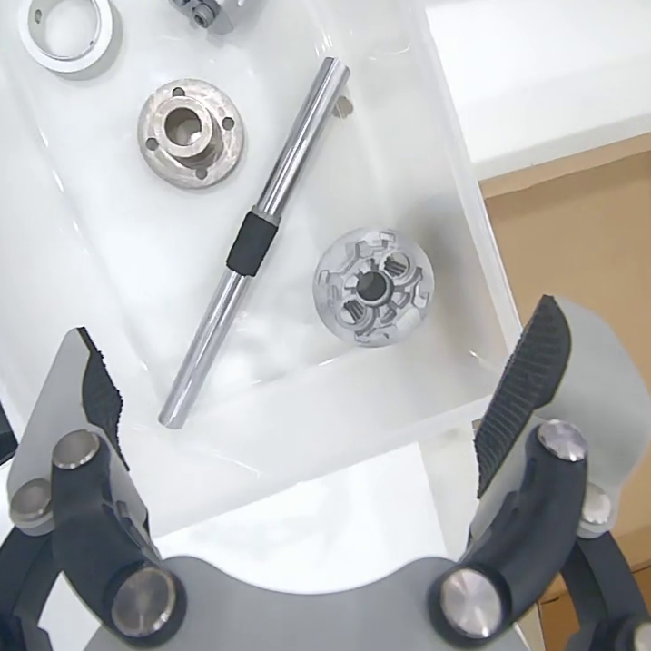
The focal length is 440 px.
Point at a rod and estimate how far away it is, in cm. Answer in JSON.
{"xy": [270, 204], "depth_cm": 25.0}
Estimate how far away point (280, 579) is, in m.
0.293
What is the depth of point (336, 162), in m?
0.257
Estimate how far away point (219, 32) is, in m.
0.238
